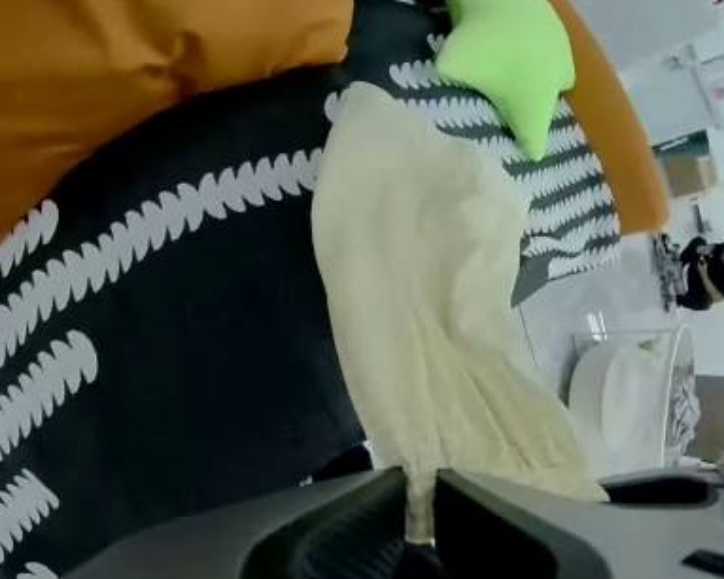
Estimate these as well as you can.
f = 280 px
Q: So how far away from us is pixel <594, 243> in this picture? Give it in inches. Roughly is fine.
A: 19
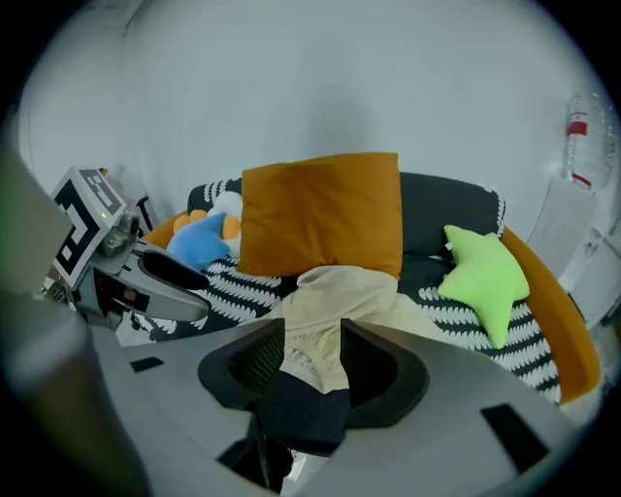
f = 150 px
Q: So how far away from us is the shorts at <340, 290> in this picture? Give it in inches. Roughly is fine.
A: 13
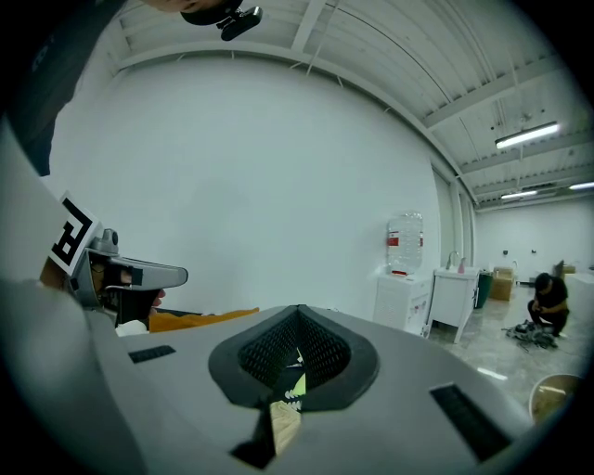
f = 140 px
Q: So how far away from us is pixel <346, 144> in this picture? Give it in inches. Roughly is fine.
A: 36
